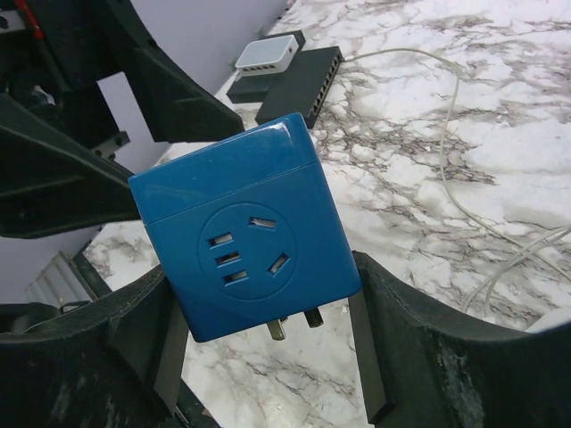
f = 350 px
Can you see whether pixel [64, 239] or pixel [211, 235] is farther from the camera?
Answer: Pixel [64, 239] is the farther one.
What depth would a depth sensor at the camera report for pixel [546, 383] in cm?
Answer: Roughly 3.8 cm.
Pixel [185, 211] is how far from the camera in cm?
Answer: About 10.6 cm.
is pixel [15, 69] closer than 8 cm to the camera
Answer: no
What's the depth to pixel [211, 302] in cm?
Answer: Looks like 10.9 cm.
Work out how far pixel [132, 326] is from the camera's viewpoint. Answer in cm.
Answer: Looks like 8.4 cm.
